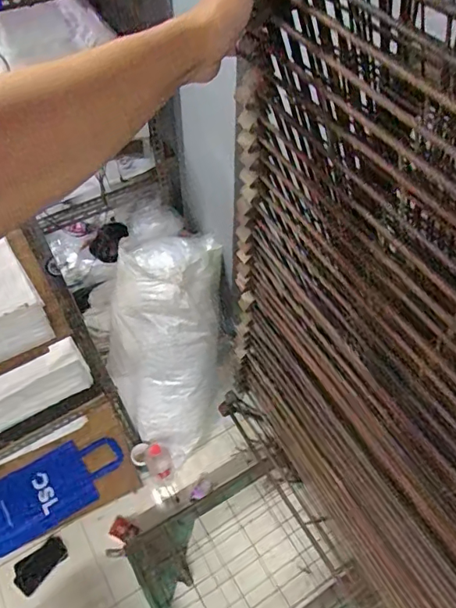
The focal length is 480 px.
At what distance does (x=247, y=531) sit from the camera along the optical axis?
164.8 centimetres

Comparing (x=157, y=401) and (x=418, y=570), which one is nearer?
(x=418, y=570)

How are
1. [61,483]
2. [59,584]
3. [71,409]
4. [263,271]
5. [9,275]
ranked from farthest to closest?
[61,483], [59,584], [71,409], [9,275], [263,271]

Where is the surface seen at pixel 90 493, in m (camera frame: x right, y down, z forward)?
(-0.496, 0.685, 1.740)

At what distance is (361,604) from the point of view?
149.3 cm

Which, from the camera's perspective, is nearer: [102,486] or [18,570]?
[18,570]

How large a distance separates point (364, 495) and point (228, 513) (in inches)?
18.26

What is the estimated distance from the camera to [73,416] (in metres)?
1.426

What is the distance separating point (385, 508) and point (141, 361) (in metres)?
0.939

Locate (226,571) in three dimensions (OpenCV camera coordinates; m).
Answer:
(-0.006, 0.880, 1.582)

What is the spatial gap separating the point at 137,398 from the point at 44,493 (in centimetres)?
46.4

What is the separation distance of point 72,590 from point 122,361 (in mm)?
755

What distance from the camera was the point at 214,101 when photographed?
168.0cm

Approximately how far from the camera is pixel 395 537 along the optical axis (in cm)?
151.1

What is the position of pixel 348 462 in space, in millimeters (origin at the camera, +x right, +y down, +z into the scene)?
(407, 533, 1622)

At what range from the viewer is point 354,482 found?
160.7 cm

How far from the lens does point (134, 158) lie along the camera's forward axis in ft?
5.238

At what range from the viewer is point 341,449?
162.6 cm

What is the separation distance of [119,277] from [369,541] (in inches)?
52.78

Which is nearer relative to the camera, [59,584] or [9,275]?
[9,275]

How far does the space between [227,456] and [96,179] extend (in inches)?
44.58

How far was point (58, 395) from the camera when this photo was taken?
1401 mm

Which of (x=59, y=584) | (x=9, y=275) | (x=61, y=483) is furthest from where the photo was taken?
(x=61, y=483)
